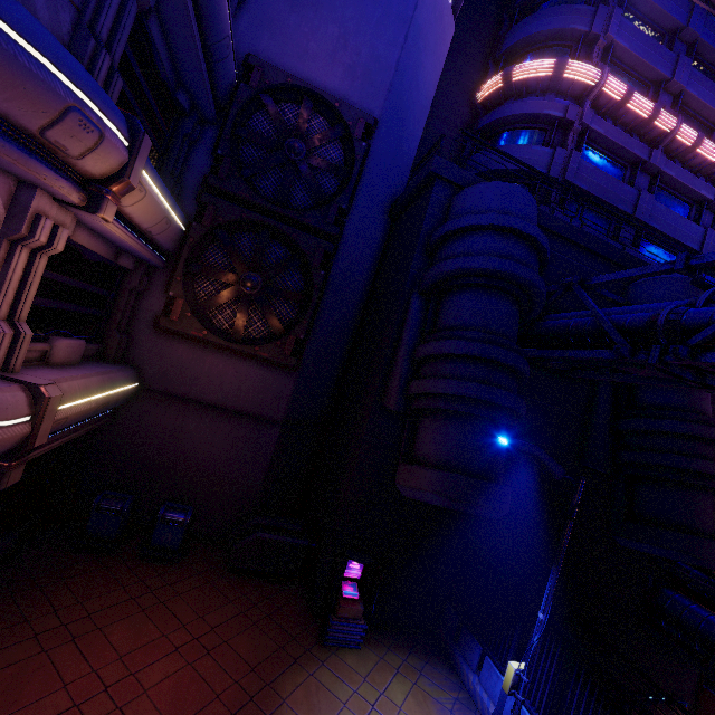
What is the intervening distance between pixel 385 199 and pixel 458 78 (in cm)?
1283

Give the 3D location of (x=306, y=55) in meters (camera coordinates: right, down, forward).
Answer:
(-1.64, -9.77, 11.55)

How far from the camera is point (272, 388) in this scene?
11.6 m

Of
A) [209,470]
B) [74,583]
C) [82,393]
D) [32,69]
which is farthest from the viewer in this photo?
[209,470]

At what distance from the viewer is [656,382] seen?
351 inches

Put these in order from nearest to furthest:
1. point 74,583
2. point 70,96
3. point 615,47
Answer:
point 70,96, point 74,583, point 615,47

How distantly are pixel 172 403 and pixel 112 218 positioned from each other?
6.19 metres

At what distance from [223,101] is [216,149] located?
1.61m

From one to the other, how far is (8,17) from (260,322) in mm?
7617

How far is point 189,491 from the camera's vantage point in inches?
438

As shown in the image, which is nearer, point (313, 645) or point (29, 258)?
point (29, 258)

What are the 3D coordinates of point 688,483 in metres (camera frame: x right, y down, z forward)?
(9.14, 3.47, 9.87)

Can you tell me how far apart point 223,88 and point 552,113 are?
15942mm

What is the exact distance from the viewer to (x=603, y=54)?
18.3 metres

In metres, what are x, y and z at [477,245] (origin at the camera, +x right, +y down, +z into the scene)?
(3.05, -2.86, 9.09)

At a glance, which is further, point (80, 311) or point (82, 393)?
point (80, 311)

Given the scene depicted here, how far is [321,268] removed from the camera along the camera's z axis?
38.1ft

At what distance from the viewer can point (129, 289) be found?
10078 mm

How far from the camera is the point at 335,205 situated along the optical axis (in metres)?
10.9

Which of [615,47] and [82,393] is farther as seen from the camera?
[615,47]

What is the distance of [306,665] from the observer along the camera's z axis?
7832mm

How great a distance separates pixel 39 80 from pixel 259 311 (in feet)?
22.9

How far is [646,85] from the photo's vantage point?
1917cm
